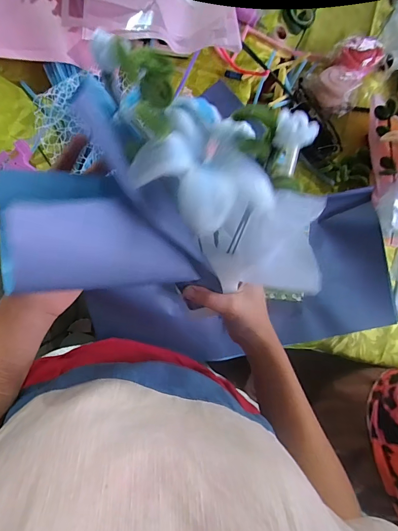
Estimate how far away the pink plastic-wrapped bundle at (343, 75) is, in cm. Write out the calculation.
Endpoints: (379, 40), (316, 103)
True span ≈ 16.5 cm
Span in the image = √((379 - 316)² + (103 - 40)²) = 89 px
Focal length ≈ 340 px
Depth = focal length · true span / span in the image = 340 · 16.5 / 89 = 63.0 cm
